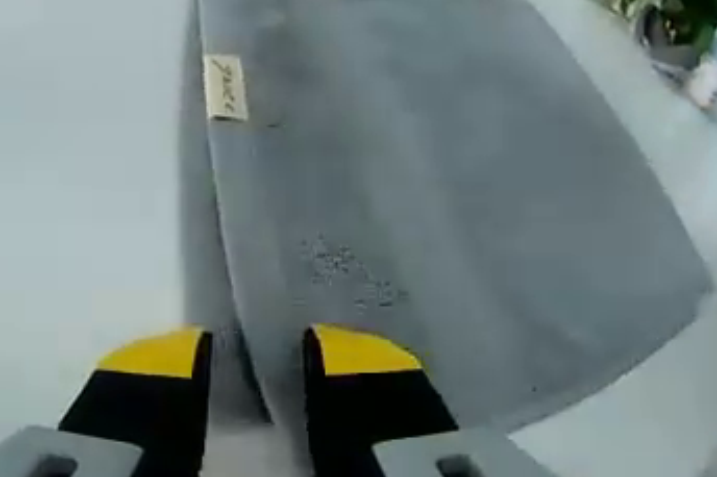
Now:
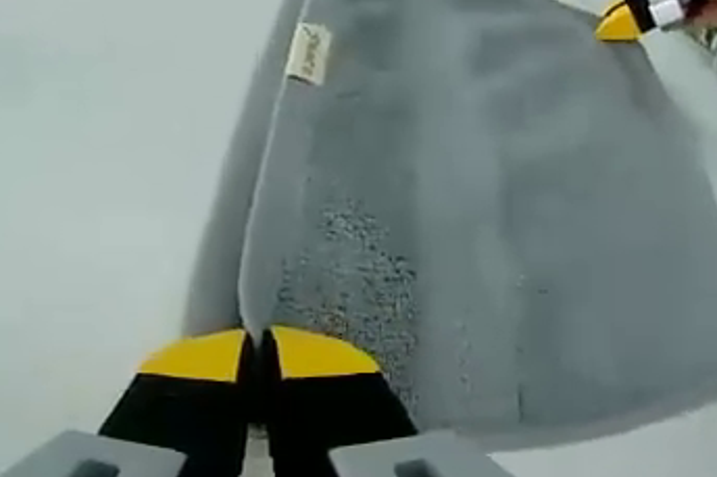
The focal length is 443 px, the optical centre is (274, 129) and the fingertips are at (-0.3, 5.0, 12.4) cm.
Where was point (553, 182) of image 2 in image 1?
[490, 159]
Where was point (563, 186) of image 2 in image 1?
[500, 161]
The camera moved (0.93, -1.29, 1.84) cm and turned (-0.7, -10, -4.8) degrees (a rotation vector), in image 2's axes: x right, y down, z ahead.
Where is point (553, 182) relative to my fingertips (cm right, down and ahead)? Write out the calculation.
In image 1: (490, 159)
Lens distortion: too large to triangulate
Estimated depth ≈ 18.5 cm
Right of the camera ≈ 13.7 cm
Down from the camera ≈ 2.6 cm
Offset = (right, down, depth) − fingertips = (13.7, 2.6, 18.5) − (-0.3, 5.0, 12.4) = (14.0, -2.4, 6.1) cm
If I closed now, would that point be between the fingertips? no
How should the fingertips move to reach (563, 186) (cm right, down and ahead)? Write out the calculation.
In image 1: (500, 161)
Lens distortion: too large to triangulate
Estimated depth ≈ 18.4 cm
Right of the camera ≈ 14.4 cm
Down from the camera ≈ 2.8 cm
Offset = (right, down, depth) − fingertips = (14.4, 2.8, 18.4) − (-0.3, 5.0, 12.4) = (14.7, -2.2, 6.0) cm
If I closed now, would that point be between the fingertips? no
